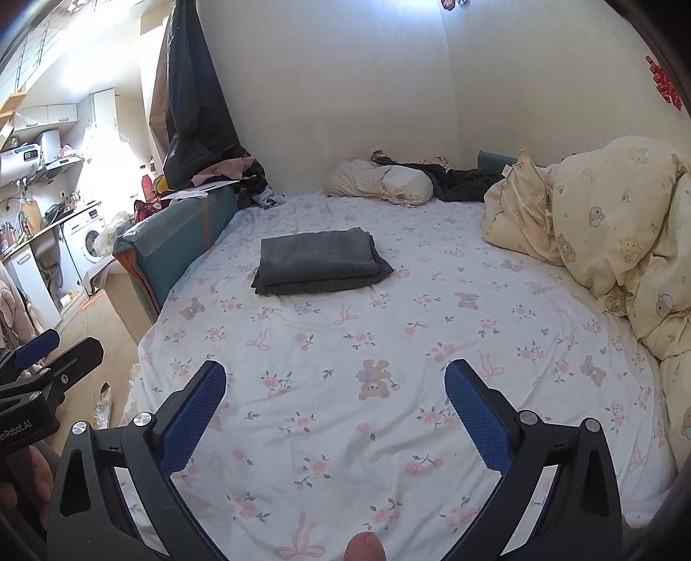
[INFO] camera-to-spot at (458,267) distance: 23.6 inches
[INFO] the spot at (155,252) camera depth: 20.8 inches
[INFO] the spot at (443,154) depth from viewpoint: 61.8 inches
